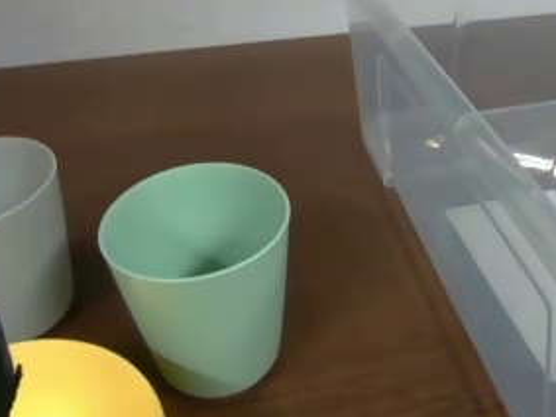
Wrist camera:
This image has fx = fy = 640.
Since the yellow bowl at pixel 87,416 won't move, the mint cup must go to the left in the image to meet it.
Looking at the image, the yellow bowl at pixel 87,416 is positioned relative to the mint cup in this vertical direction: down.
